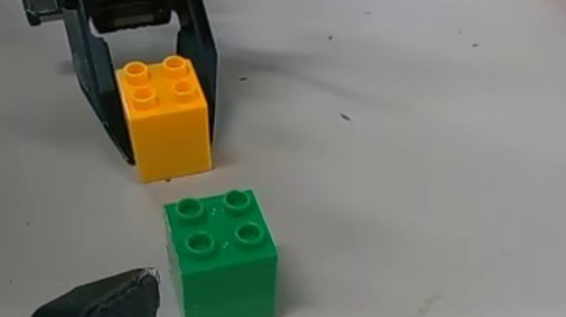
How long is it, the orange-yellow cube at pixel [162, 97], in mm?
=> I'd put the orange-yellow cube at pixel [162, 97] at 46 millimetres.
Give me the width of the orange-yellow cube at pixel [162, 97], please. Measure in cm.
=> Probably around 3.1 centimetres.
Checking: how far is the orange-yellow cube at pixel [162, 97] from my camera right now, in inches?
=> About 9.5 inches from the camera.
